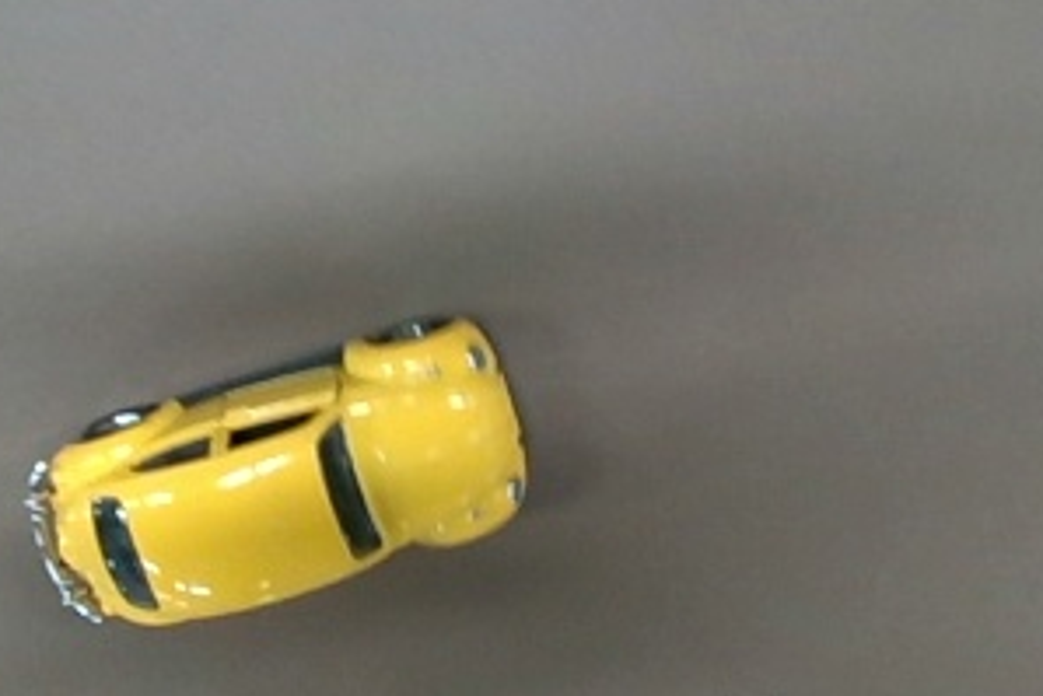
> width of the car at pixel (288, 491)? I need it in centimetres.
4.8 cm.
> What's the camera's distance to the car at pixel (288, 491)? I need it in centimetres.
27.8 cm.
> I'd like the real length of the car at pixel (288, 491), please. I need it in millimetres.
111 mm.
